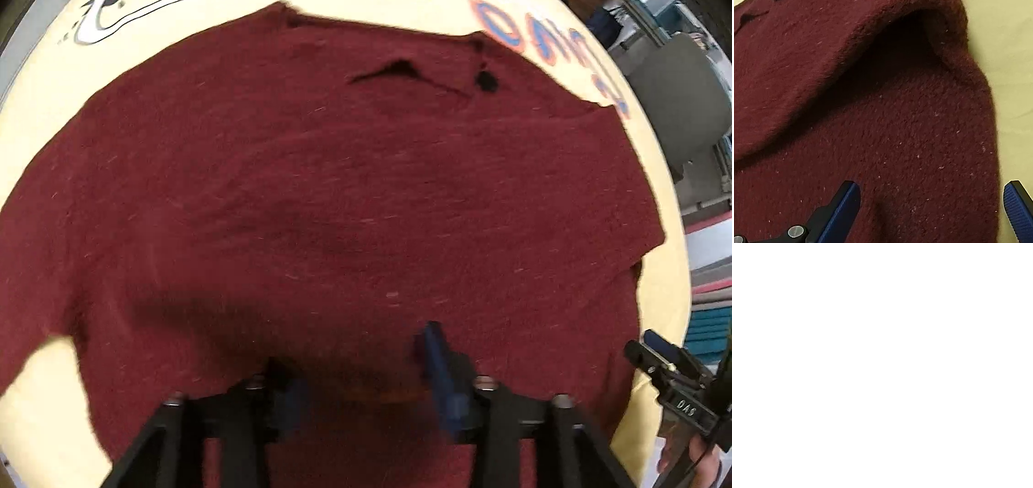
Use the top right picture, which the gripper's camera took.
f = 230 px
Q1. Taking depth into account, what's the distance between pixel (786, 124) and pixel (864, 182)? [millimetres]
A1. roughly 86 mm

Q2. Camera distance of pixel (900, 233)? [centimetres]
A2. roughly 13.6 cm

